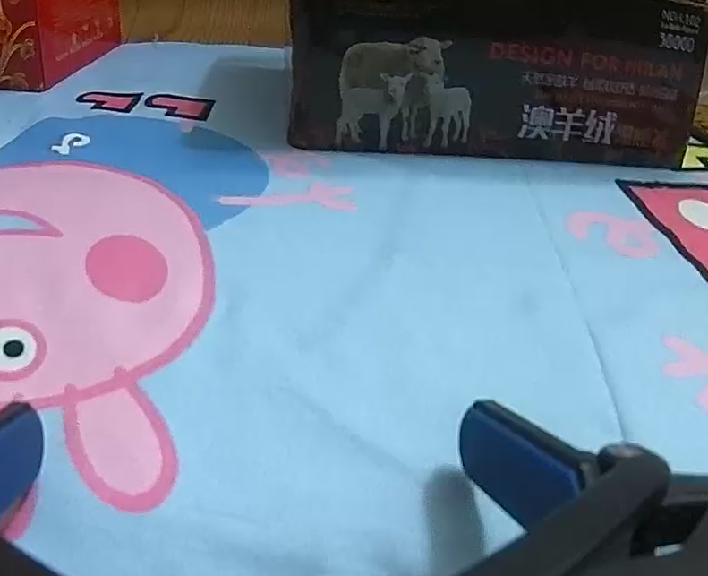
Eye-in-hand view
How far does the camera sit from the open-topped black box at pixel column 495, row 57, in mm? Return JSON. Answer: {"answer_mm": 264}
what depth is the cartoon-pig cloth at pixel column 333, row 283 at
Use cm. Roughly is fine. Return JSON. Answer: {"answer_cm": 21}
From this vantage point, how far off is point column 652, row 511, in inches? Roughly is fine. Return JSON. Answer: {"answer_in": 3}
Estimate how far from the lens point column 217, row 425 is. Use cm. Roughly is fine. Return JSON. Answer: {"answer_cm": 16}
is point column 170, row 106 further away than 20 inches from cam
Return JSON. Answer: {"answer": false}
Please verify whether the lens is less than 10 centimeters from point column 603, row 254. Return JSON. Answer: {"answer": false}
